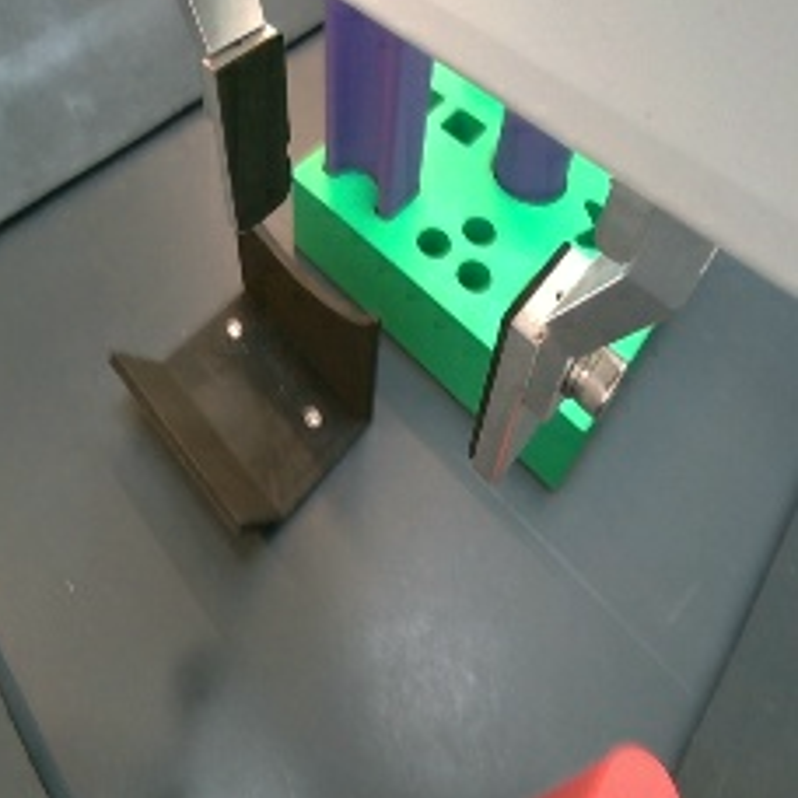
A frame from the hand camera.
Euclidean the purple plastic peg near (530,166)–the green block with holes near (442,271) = 82 millimetres
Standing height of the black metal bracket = 61 millimetres
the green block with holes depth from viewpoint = 337 millimetres
